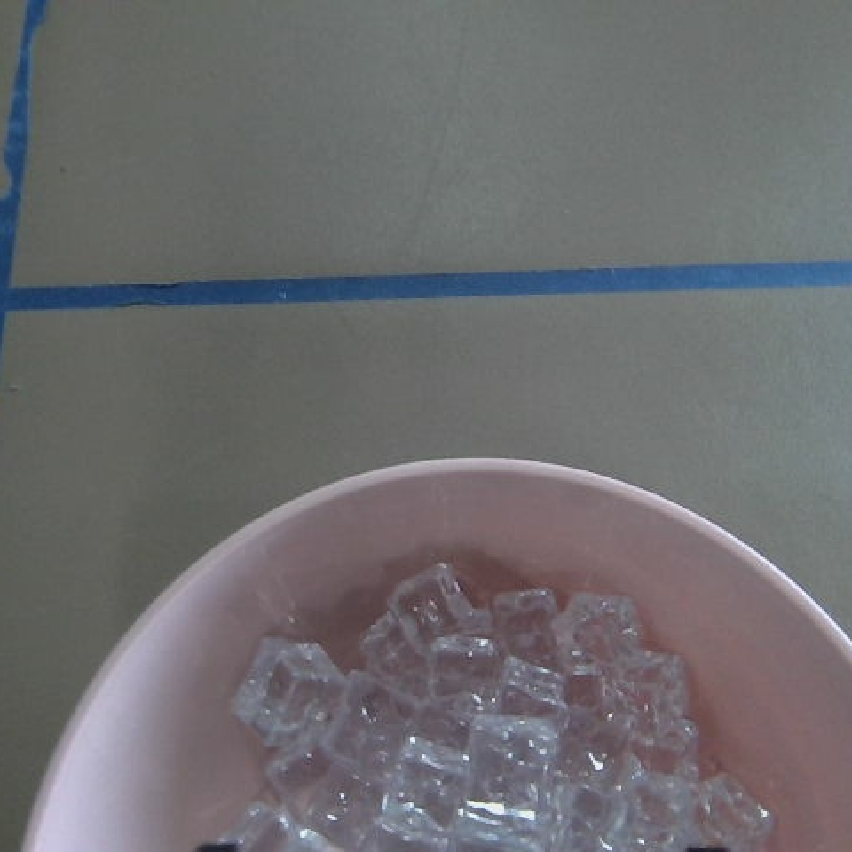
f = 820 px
object width the ice at (286, 696) (centimeters): 3
